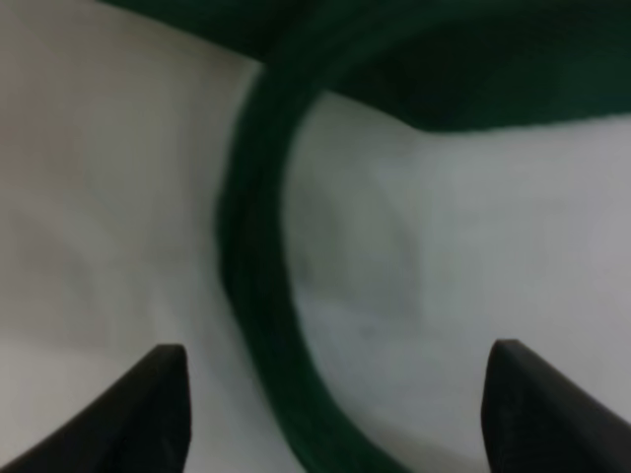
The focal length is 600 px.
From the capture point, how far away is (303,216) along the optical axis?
0.176 metres

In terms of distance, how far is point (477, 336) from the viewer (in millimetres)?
185

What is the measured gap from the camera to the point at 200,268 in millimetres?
178

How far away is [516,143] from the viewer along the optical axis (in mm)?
172

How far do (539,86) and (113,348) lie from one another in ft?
0.478

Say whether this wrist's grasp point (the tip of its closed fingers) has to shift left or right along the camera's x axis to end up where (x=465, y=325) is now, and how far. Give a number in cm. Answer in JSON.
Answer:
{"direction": "right", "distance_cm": 4.1}

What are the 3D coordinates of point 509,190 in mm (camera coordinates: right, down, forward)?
(55, -14, 175)

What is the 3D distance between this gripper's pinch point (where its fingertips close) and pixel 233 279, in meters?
0.066

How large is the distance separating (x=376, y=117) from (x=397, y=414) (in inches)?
3.71

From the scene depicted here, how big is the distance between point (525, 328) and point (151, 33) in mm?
139

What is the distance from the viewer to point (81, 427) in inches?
3.56

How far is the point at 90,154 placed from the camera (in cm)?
16.9

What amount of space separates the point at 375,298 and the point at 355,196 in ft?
0.106

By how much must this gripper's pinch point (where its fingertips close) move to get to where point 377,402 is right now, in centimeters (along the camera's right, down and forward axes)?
(1.5, 2.2, 6.9)

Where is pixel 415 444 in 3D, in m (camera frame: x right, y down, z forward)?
(0.031, 0.067, 0.196)

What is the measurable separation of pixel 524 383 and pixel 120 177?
0.392 ft

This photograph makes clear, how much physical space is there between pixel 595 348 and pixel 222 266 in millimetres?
119

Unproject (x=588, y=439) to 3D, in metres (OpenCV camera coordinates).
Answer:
(0.041, 0.031, 0.093)

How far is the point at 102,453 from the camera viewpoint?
0.094 meters

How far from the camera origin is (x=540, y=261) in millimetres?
181

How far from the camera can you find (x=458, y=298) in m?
0.182

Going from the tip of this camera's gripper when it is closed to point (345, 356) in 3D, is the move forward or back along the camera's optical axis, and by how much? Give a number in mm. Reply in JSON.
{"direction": "forward", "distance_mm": 64}
